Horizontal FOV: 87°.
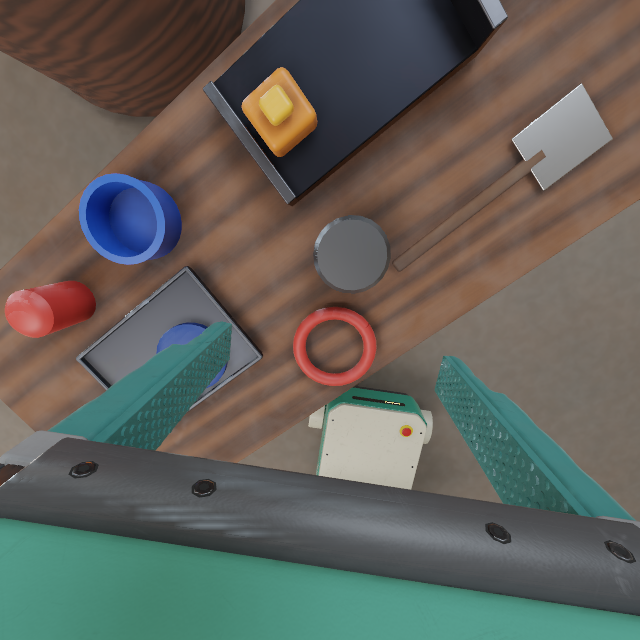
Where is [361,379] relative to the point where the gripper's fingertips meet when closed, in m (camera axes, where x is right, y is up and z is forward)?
(0.052, -0.065, 0.289)

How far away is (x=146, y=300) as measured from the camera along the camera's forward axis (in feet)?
1.504

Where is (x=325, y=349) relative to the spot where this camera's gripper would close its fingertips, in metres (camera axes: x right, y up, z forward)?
(-0.001, -0.020, 0.279)

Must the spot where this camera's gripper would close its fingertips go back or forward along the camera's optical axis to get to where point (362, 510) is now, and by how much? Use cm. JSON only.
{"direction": "back", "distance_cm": 14.0}

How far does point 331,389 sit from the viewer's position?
50.2cm

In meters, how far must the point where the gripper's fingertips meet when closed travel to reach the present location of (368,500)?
0.138

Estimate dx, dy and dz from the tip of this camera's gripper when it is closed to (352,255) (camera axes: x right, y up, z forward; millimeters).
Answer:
(28, 97, 178)

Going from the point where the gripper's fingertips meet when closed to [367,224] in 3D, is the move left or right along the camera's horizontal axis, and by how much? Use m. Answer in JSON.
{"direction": "right", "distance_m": 0.044}

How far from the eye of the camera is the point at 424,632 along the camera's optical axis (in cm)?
4.7

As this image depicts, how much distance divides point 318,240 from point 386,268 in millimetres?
85

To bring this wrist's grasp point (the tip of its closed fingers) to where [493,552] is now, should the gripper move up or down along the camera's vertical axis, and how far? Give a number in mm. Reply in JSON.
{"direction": "down", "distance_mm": 20}

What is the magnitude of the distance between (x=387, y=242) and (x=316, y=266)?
0.280 feet

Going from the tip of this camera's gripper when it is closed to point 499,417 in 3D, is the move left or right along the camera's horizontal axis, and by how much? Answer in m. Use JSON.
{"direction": "right", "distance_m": 0.064}

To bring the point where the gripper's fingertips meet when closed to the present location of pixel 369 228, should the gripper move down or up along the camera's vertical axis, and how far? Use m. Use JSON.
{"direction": "up", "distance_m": 0.125}

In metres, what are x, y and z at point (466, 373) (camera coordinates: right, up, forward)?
(0.077, -0.028, 0.178)

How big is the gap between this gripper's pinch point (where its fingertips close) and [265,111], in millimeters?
267

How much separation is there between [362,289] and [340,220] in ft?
0.271

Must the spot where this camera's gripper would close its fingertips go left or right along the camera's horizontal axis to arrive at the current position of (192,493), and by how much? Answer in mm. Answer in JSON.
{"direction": "left", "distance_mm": 33}

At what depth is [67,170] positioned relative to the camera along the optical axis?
121.6cm

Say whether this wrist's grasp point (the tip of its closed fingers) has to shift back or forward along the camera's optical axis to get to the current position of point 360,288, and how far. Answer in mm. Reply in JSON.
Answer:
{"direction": "forward", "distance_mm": 188}
